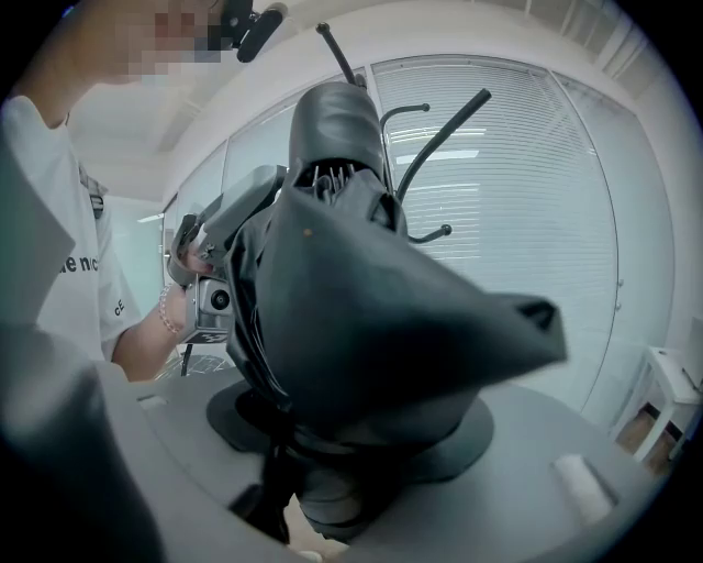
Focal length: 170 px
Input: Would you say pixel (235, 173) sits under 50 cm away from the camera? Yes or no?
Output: no
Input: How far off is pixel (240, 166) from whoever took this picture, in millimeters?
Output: Its depth is about 1071 mm.
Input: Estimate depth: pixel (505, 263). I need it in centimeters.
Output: About 58.0 cm.
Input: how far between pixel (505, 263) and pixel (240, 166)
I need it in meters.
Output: I'd say 1.896 m.
